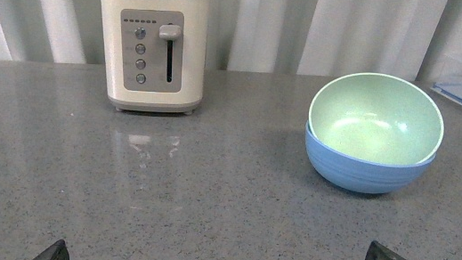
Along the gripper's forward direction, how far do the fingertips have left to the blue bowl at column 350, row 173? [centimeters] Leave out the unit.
23.0
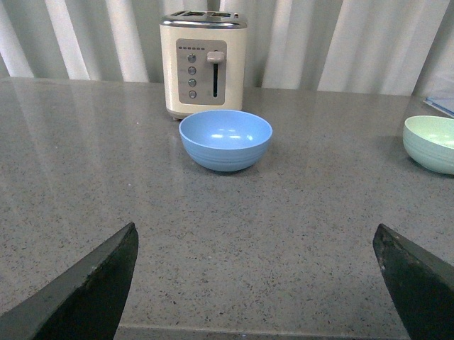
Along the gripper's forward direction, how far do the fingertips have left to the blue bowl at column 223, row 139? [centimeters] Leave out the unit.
34.9
